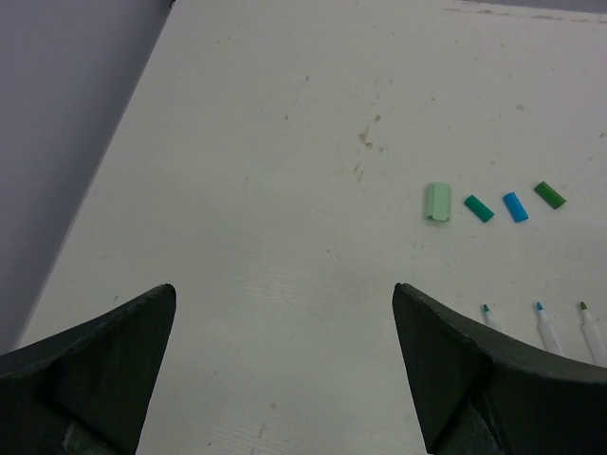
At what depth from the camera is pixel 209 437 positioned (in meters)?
0.327

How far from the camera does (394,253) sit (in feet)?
1.223

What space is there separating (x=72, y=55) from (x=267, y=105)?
0.225 metres

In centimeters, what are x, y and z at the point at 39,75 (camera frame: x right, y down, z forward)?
(-28.0, -16.1, 37.9)

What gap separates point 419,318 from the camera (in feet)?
0.394

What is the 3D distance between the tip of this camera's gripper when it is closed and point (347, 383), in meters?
0.223

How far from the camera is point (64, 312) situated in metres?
0.376

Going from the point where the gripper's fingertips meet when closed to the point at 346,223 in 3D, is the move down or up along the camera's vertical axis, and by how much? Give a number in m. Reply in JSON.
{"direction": "up", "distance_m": 0.032}

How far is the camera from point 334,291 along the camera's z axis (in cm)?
36.4

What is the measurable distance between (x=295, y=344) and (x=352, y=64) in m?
0.339

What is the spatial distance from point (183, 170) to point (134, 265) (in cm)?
11.9

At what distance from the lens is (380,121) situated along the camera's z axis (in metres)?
0.428

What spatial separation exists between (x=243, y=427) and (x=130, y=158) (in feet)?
1.051

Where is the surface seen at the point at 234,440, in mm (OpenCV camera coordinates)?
(-66, 186, 325)

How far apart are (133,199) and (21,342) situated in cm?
18.1

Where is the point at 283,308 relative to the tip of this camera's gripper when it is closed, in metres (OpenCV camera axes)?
(-0.017, 0.052, 0.214)

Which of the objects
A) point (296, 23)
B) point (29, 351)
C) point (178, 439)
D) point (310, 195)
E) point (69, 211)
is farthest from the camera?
point (296, 23)

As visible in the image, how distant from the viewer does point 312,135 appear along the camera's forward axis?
428 mm

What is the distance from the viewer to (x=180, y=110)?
45.3 cm

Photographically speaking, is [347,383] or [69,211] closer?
[347,383]

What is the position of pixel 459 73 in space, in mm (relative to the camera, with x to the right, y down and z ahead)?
(182, -190, 444)

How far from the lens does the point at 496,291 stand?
353 millimetres

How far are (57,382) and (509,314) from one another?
1.198 feet

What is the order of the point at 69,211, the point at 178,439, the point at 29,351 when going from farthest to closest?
1. the point at 69,211
2. the point at 178,439
3. the point at 29,351

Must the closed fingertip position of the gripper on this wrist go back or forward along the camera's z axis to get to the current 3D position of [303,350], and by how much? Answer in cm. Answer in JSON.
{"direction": "forward", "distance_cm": 19.9}

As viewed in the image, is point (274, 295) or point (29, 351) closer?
point (29, 351)

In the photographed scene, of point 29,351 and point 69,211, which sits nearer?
point 29,351
